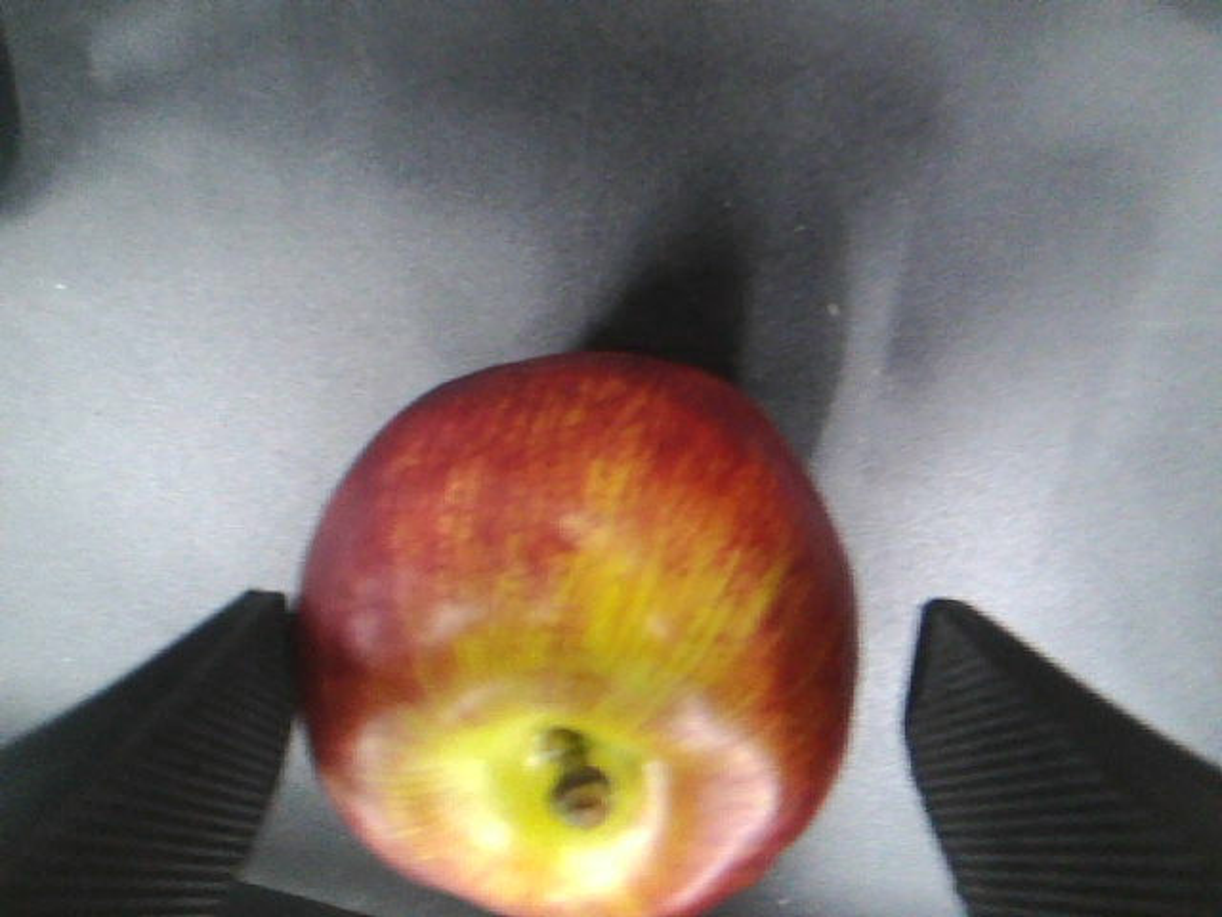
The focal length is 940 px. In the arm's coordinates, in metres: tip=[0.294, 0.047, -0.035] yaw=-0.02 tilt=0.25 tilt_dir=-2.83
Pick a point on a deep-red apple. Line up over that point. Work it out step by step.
Deep-red apple: pixel (579, 625)
Going straight down, the gripper lands at: (609, 666)
Offset right in the image ≈ 0.000 m
Offset up in the image ≈ 0.019 m
Image right, in the arm's axes = (cos(yaw), sin(yaw)) = (cos(-0.02), sin(-0.02)) = (1.000, -0.020)
Image up, in the arm's axes = (-sin(yaw), cos(yaw)) = (0.020, 1.000)
Move = offset right * image right + offset up * image up = 0.000 * (1.000, -0.020) + 0.019 * (0.020, 1.000) = (0.000, 0.019) m
Goal = tip + move = (0.294, 0.047) + (0.000, 0.019) = (0.294, 0.066) m
Length of the move = sqrt(0.000^2 + 0.019^2) = 0.019 m
Already lined up (within 0.02 m)? 0.019 < 0.02, so yes
